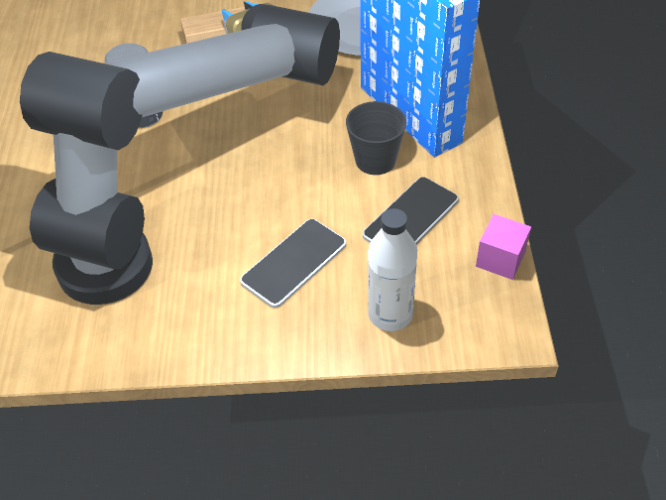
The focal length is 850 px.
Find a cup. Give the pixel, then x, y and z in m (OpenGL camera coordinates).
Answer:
(376, 128), at (0.067, 0.188, -1.308)

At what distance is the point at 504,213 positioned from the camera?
4.059 feet

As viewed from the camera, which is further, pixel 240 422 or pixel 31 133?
pixel 240 422

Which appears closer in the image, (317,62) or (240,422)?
(317,62)

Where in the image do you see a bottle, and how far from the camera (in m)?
(391,273), 1.017 m

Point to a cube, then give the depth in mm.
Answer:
[502,246], 1128 mm

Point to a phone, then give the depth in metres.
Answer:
(292,263), 1.181 metres

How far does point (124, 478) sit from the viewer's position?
5.491ft

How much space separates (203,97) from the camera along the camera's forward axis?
113.9 cm

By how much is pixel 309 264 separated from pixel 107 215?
278 mm

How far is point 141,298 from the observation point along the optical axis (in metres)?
1.162

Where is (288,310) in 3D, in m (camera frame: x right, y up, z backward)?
(-0.059, -0.080, -1.141)

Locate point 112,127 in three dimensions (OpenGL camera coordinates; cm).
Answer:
(-26.0, 14.4, -101.5)

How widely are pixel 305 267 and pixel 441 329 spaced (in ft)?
0.682

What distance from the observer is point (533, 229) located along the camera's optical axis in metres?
2.039

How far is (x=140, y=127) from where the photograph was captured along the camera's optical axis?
136.9 cm

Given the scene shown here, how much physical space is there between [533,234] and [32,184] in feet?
3.897

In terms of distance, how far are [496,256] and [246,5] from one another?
1.967 feet

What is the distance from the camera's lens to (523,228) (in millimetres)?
1146

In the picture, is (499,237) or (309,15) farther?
(309,15)

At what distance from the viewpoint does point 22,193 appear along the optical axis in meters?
1.291
